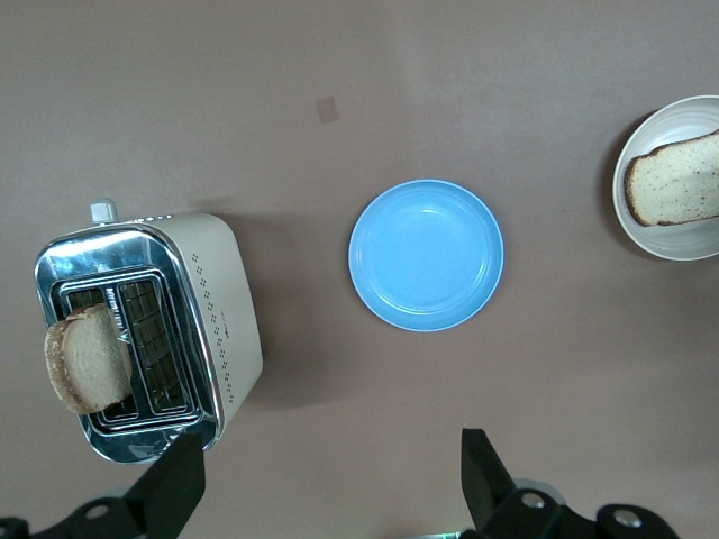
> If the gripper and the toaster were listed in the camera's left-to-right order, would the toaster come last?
No.
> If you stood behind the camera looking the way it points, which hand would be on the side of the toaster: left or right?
Left.
